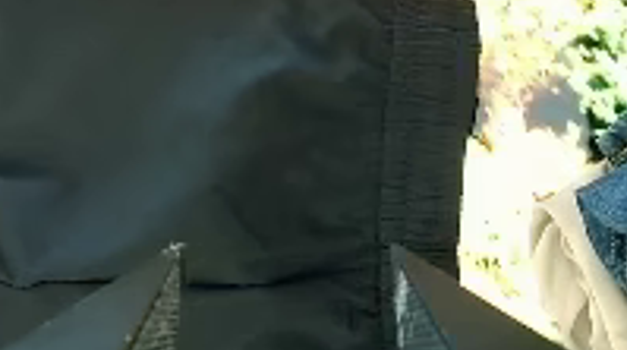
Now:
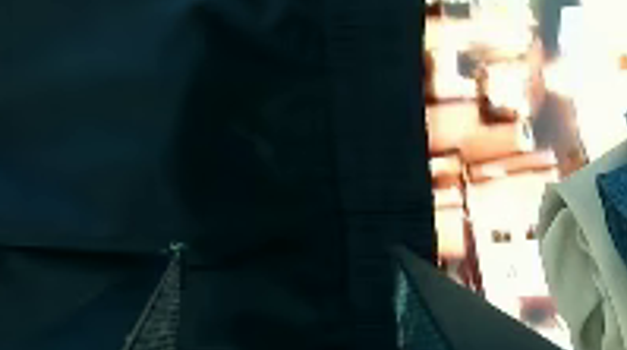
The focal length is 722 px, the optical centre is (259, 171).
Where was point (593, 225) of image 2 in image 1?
[575, 233]
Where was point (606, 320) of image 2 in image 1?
[592, 318]
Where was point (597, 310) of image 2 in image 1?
[583, 310]
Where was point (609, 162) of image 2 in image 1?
[586, 178]
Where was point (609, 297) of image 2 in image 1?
[593, 297]
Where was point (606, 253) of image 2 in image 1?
[588, 258]
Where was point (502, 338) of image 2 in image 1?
on the gripper
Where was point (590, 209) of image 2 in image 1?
[571, 219]
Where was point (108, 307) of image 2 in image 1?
on the gripper
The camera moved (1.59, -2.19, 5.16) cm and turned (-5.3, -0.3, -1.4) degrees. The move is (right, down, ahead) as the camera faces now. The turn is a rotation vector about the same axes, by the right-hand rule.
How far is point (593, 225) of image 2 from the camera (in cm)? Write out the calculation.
Match in image 1: (575, 233)
Lens distortion: small
With the camera's turn undone = (575, 233) rotated by (5.3, 0.3, 1.4) degrees = (577, 174)
Parallax in y = 174 - 225 = -51 px
Pixels from centre = 174 - 171 = 3 px
Depth = (focal length * move down - pixels from centre * move ahead) / parallax = (722 * (-2.19) - 3 * 5.16) / (-51) = (-1581.18 - 15.48) / (-51) = -1596.66 / (-51) = 31.3 cm
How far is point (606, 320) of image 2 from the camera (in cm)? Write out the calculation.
Match in image 1: (592, 318)
Lens distortion: small
With the camera's turn undone = (592, 318) rotated by (5.3, 0.3, 1.4) degrees = (589, 258)
Parallax in y = 258 - 320 = -62 px
Pixels from centre = 258 - 171 = 87 px
Depth = (focal length * move down - pixels from centre * move ahead) / parallax = (722 * (-2.19) - 87 * 5.16) / (-62) = (-1581.18 - 448.92) / (-62) = -2030.1 / (-62) = 32.7 cm
